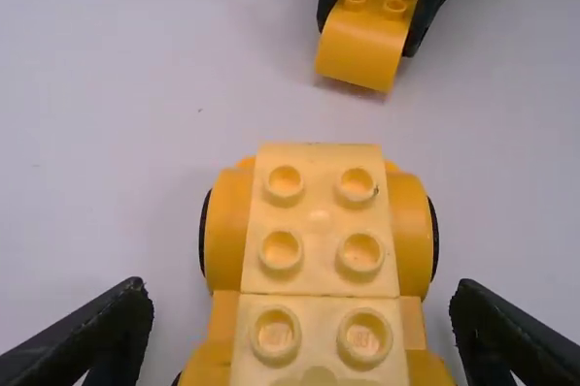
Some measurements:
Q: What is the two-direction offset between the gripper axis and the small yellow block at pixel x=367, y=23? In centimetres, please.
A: Move the gripper 3 cm to the right and 6 cm up.
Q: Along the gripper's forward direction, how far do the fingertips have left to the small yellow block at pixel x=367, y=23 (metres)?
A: Around 0.09 m to go.
